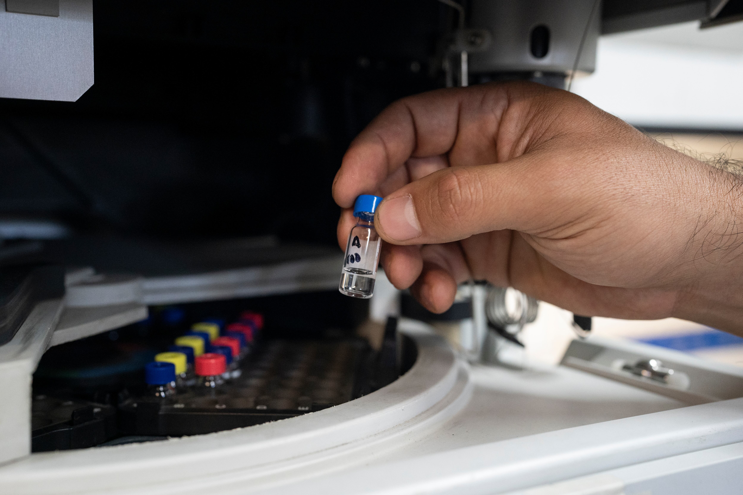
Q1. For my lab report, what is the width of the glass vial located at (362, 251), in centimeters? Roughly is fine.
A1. 1cm

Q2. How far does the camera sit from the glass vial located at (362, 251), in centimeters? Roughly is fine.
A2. 26cm

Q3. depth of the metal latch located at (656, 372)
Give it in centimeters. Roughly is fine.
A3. 29cm

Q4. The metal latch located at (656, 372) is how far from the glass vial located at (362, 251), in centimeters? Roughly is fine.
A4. 12cm

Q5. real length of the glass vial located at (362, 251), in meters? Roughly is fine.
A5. 0.03m

